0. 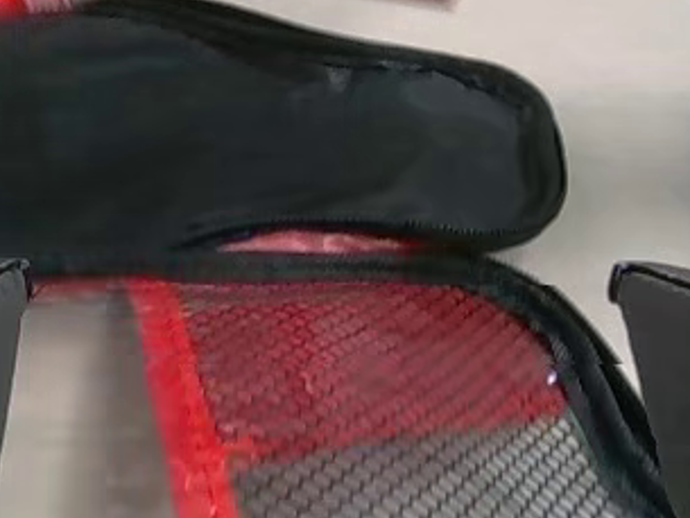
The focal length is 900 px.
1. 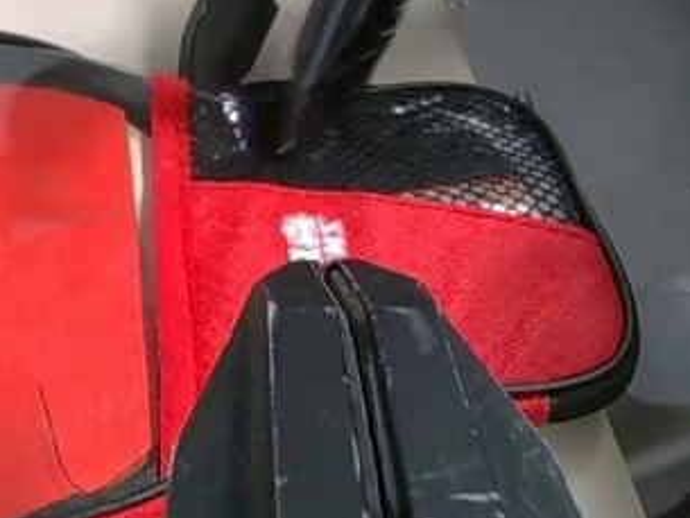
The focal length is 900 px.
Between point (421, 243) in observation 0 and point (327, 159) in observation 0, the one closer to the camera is point (421, 243) in observation 0.
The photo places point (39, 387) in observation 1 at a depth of 18.7 cm.
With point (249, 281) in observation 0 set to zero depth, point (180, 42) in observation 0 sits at 10.2 cm.
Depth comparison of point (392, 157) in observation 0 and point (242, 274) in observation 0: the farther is point (392, 157) in observation 0.
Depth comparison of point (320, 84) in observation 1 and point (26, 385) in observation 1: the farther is point (320, 84) in observation 1.
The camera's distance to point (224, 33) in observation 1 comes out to 27.0 cm.
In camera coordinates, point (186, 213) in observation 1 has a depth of 22.8 cm.
